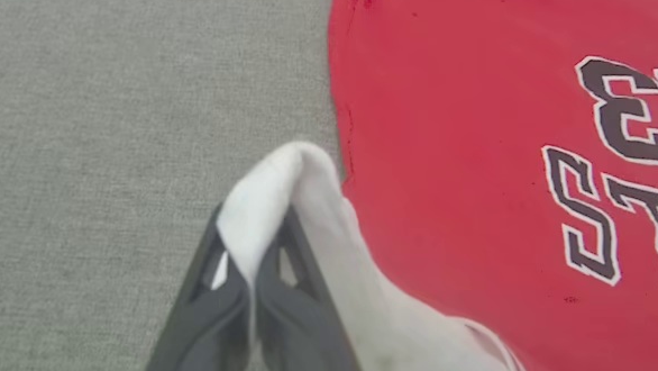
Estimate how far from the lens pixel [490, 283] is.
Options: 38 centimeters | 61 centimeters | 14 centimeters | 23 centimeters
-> 23 centimeters
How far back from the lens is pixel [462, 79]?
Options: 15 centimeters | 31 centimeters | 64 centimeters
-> 31 centimeters
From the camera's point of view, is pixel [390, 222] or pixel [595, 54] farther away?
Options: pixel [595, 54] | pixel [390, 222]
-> pixel [595, 54]
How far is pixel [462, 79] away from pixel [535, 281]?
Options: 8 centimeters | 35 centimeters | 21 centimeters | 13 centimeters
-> 13 centimeters
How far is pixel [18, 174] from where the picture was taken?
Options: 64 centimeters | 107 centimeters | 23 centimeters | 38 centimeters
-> 23 centimeters
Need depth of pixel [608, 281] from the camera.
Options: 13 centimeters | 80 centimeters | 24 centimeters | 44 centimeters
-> 24 centimeters
